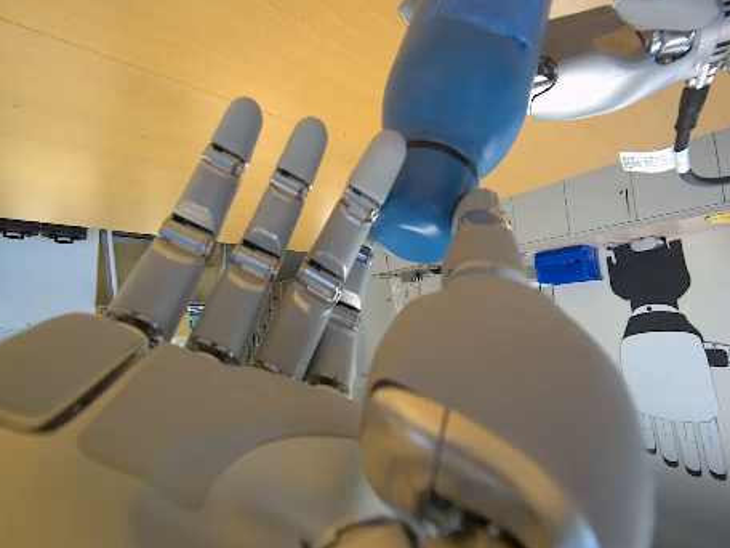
Depth check: is point [164, 21] in front of point [690, 244] from the camera's point of view? yes
From the camera's viewpoint, is point [713, 481] closer in than point [112, 258]? yes
What distance is there between point [713, 481] and point [164, 21]? Answer in m. 4.28 m
Tell me if point [637, 351] is nearer to the camera than 6 m. yes
Which has the larger distance to the camera, point [279, 77] or point [671, 258]? point [671, 258]
What's the 3D distance point [279, 77] to point [671, 258]? Answer in m. 3.53 m
